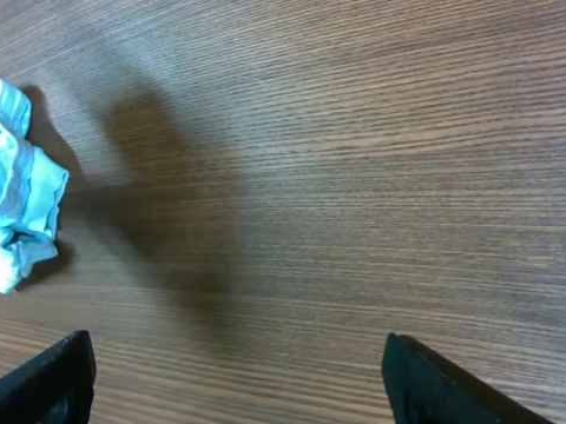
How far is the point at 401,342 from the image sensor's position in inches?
3.53

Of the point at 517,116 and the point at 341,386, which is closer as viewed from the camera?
the point at 517,116

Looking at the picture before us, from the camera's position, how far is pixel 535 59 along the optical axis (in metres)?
0.183

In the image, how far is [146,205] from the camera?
269 millimetres

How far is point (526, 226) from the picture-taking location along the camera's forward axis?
19.2cm

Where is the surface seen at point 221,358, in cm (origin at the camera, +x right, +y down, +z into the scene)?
(-4.3, 10.1, 26.0)

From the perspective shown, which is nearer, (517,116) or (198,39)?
(517,116)

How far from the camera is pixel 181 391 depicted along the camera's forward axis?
0.276 metres

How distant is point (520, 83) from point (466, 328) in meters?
0.122

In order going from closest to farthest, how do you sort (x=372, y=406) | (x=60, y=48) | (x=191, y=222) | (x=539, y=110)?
(x=539, y=110), (x=372, y=406), (x=191, y=222), (x=60, y=48)

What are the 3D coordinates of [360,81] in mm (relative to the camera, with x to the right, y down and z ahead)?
(41, -70, 210)

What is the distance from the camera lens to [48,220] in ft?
0.979

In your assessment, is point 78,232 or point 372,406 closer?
point 372,406

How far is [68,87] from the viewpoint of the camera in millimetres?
284

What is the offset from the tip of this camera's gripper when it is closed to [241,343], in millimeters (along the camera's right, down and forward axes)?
(-19, 53, 159)

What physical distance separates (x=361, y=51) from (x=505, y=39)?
0.214 feet

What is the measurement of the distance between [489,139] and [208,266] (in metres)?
0.178

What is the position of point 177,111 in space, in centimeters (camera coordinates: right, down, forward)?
(-7.1, -6.8, 25.2)

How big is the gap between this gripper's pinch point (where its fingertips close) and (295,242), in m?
0.140

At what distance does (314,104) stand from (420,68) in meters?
0.057

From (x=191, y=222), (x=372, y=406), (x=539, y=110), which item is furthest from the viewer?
(x=191, y=222)

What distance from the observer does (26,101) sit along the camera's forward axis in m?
0.295

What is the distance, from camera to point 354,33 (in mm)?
208

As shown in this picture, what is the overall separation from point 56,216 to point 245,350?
0.192 meters

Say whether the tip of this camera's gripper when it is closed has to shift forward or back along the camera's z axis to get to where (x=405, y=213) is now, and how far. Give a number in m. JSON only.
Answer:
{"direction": "forward", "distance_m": 0.115}

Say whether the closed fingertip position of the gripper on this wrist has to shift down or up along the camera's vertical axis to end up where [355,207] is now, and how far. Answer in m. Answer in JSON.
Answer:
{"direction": "up", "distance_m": 0.037}

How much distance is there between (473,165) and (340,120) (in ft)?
0.231
